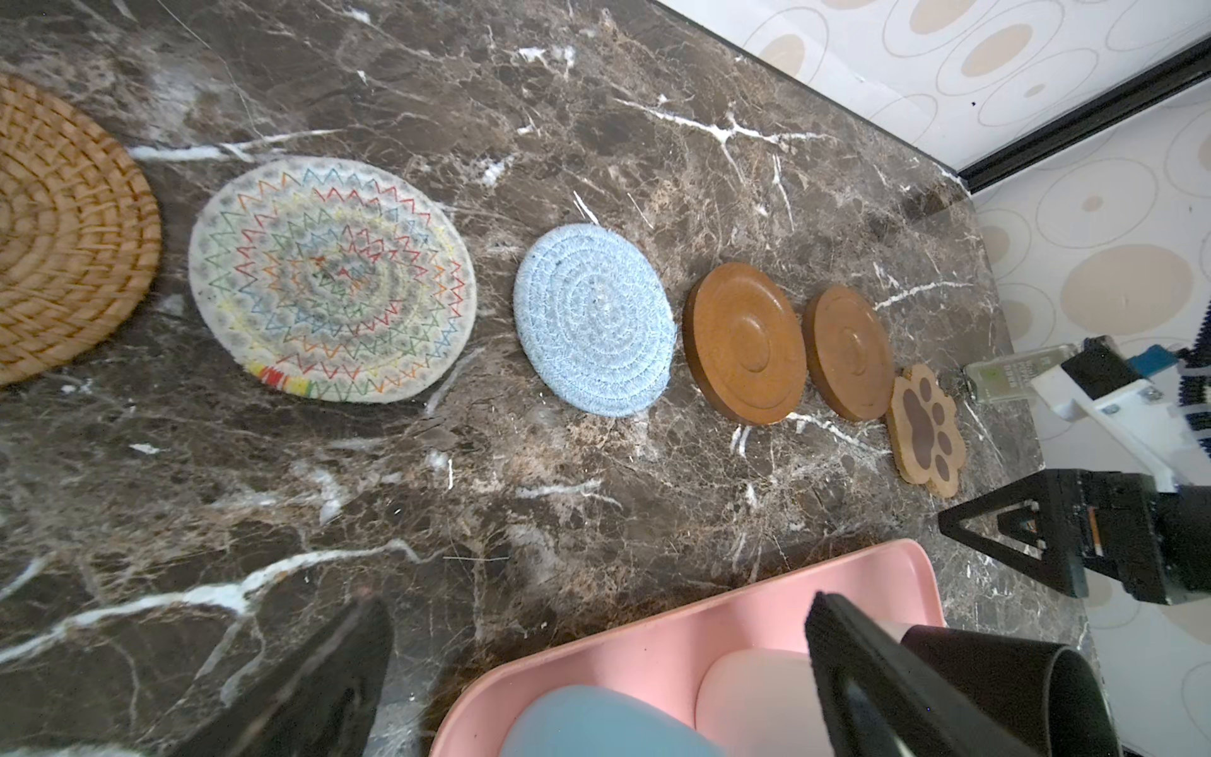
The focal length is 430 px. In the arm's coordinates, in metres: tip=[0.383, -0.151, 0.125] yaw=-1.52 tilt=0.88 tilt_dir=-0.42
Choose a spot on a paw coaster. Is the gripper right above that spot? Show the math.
Paw coaster: at (927, 443)
Going straight down, the gripper lands at: (474, 571)
Error right in the picture ~ 0.405 m
Error up in the picture ~ 0.080 m
Picture right, in the arm's axes = (cos(yaw), sin(yaw)) = (cos(-1.52), sin(-1.52)) = (0.051, -0.999)
Picture up, in the arm's axes = (-sin(yaw), cos(yaw)) = (0.999, 0.051)
Move = error right * picture right + error up * picture up = 0.405 * (0.051, -0.999) + 0.080 * (0.999, 0.051) = (0.101, -0.401) m
New position = tip + move = (0.383, -0.151) + (0.101, -0.401) = (0.484, -0.552) m
Length of the move = sqrt(0.101**2 + (-0.401)**2) = 0.414 m
Lined up (within 0.02 m)? 0.414 >= 0.02, so no
